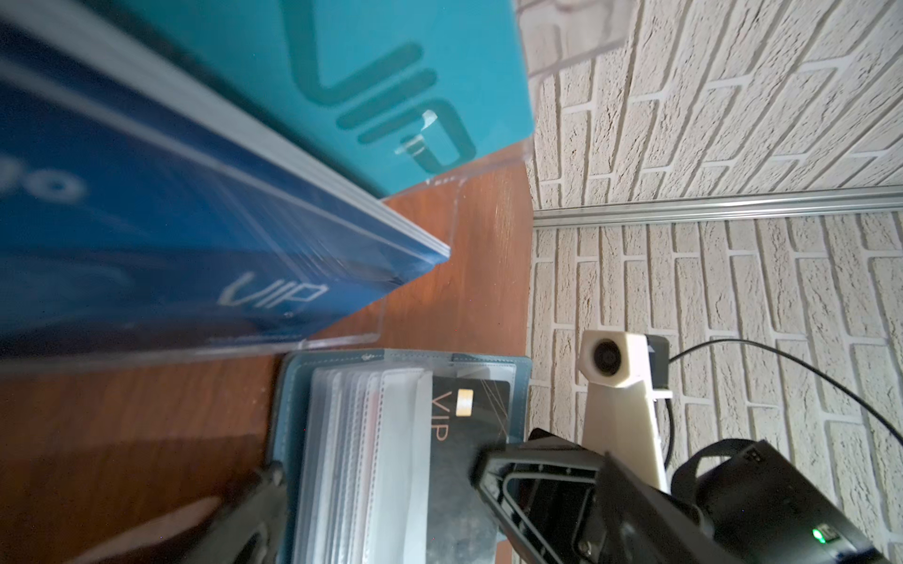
what correction lines the end effector up with the teal VIP card? horizontal and vertical
Left by 8 millimeters and up by 93 millimeters.

depth from camera for the teal VIP card
55 millimeters.

